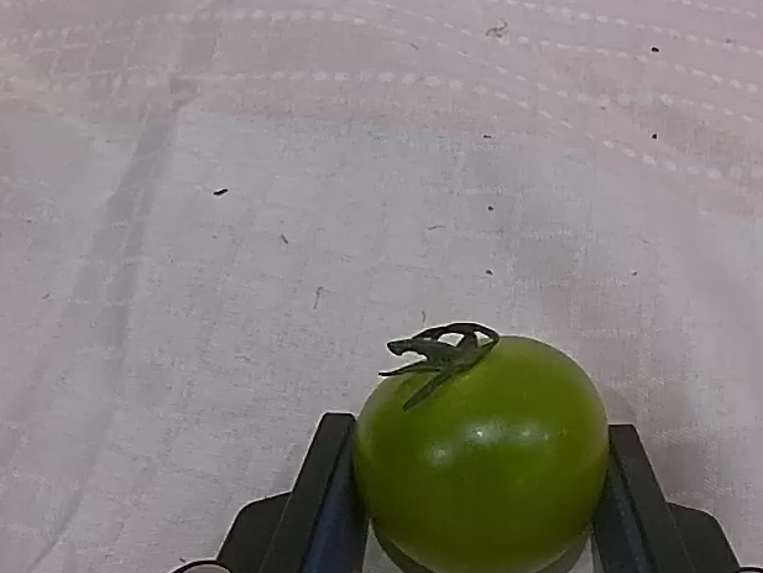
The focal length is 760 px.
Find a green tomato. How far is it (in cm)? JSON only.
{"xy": [481, 475], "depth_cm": 9.6}
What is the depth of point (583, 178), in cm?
16.9
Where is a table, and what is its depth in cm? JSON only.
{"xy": [596, 102], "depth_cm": 18.8}
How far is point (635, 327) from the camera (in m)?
0.144
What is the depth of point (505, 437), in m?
0.097
